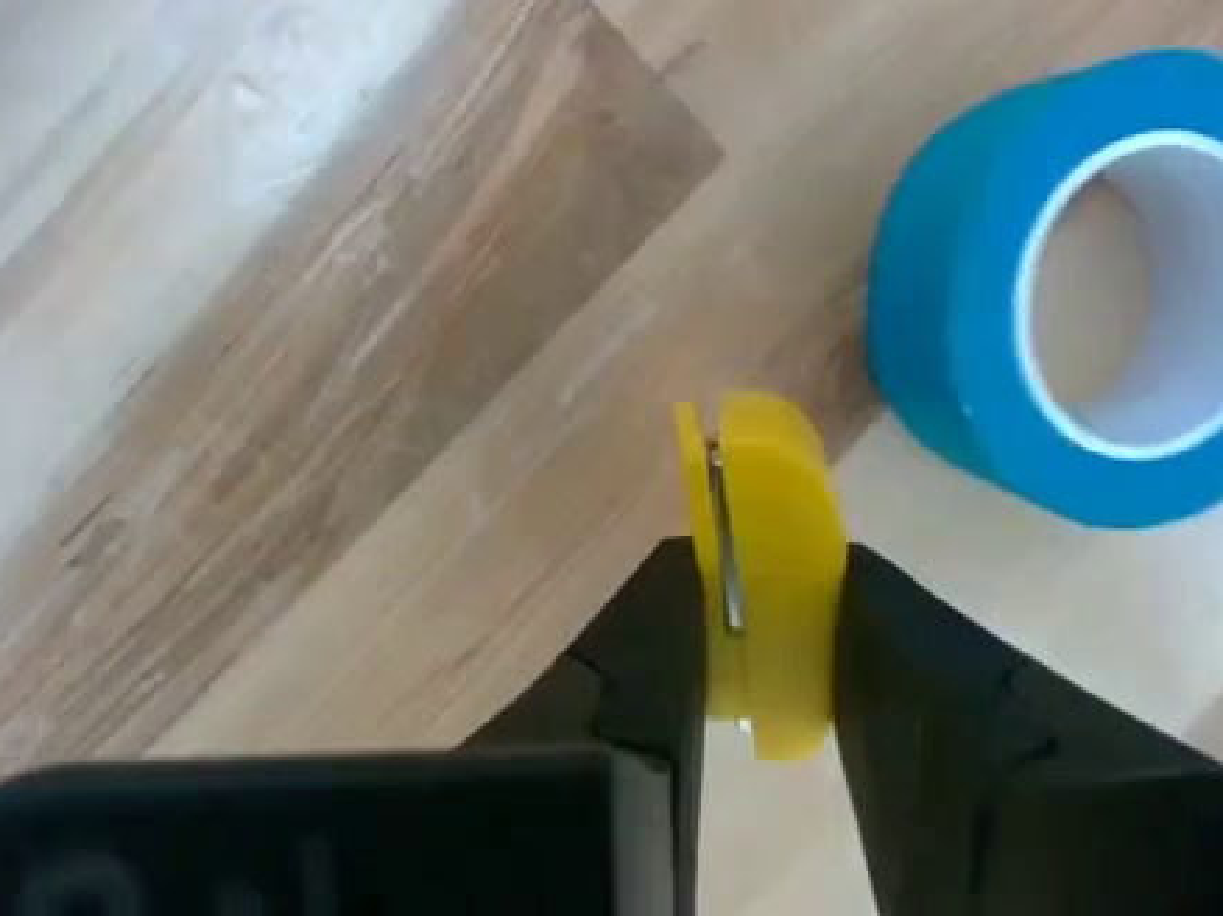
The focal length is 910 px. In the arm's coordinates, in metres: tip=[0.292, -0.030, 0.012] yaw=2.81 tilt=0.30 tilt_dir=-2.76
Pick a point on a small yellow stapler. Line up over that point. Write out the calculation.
Small yellow stapler: at (758, 559)
Spot straight below the gripper: (779, 579)
Error right in the image: about -0.006 m
Error up in the image: about 0.006 m
Image right, in the arm's axes = (cos(yaw), sin(yaw)) = (cos(2.81), sin(2.81)) = (-0.946, 0.326)
Image up, in the arm's axes = (-sin(yaw), cos(yaw)) = (-0.326, -0.946)
Move = error right * image right + error up * image up = -0.006 * (-0.946, 0.326) + 0.006 * (-0.326, -0.946) = (0.004, -0.008) m
Target = tip + move = (0.292, -0.030) + (0.004, -0.008) = (0.296, -0.038) m
Length of the move = sqrt(0.004^2 + (-0.008)^2) = 0.009 m
Lined up already (within 0.02 m)? 0.009 < 0.02, so yes
